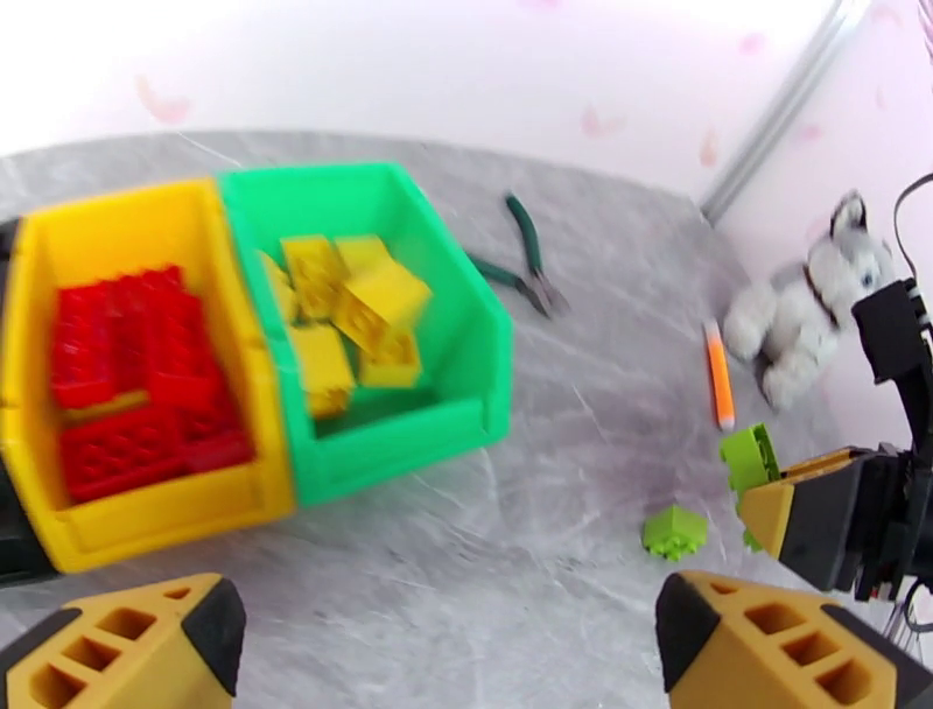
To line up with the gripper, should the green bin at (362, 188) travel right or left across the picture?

right

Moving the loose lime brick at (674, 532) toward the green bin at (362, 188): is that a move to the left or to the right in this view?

left

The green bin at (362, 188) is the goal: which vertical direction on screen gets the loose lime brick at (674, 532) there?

up

